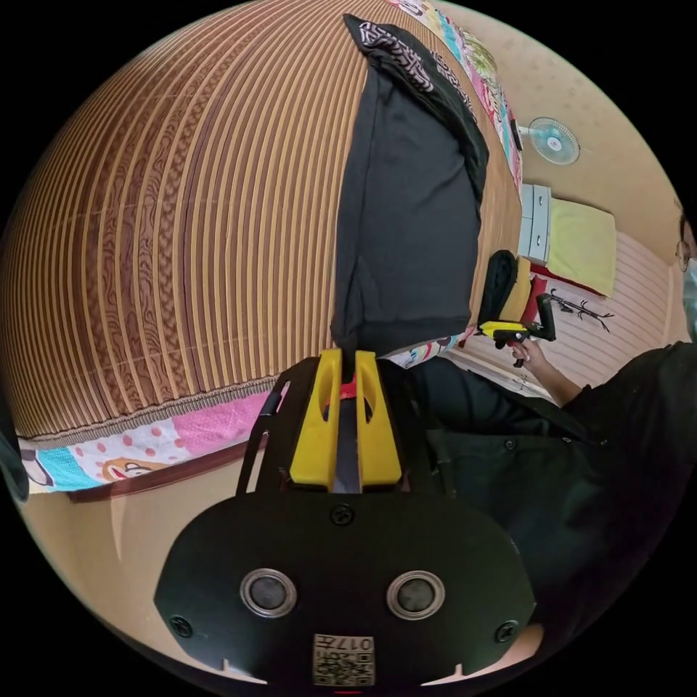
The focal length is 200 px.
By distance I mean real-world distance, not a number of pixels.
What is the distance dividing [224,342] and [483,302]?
981mm

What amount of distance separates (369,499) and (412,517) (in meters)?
0.014

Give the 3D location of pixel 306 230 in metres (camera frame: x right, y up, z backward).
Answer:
(-0.050, 0.139, -0.199)

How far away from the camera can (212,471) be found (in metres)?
1.219

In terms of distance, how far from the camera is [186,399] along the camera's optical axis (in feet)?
0.553

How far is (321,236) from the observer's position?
0.214 m

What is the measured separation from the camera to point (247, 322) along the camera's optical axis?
0.204 metres

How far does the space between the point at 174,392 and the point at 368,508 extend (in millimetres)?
214

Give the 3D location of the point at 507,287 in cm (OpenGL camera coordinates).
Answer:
(69.7, 31.3, -73.7)

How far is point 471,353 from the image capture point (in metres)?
3.057

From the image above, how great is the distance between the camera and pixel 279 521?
0.146 ft

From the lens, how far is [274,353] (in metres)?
0.236

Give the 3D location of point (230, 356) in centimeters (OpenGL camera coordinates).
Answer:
(-13.2, 0.0, -20.2)

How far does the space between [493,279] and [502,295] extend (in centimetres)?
9.1

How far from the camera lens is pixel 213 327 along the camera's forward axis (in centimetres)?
17.8

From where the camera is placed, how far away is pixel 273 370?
0.788 ft

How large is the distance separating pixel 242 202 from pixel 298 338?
165 mm
